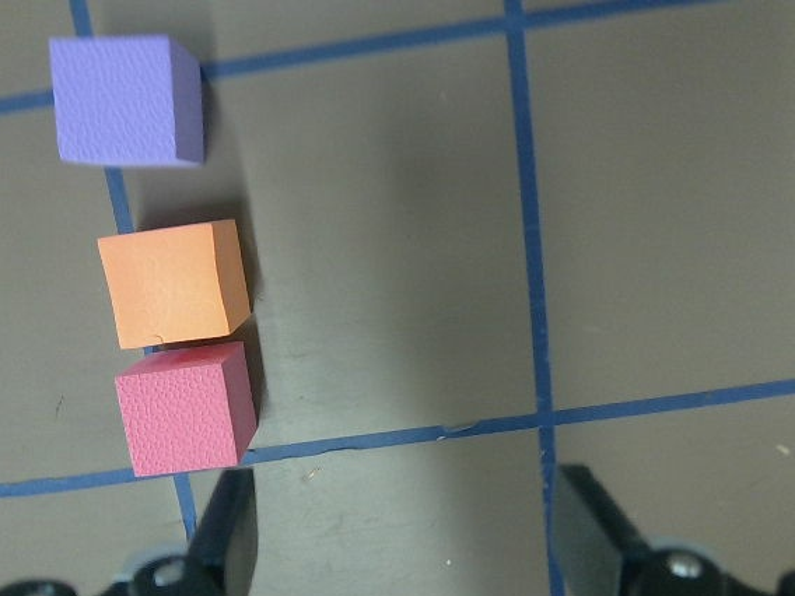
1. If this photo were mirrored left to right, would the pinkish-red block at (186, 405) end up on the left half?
no
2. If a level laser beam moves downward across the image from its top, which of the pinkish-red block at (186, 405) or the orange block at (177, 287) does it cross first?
the orange block
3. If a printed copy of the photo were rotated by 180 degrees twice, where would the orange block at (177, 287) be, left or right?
left
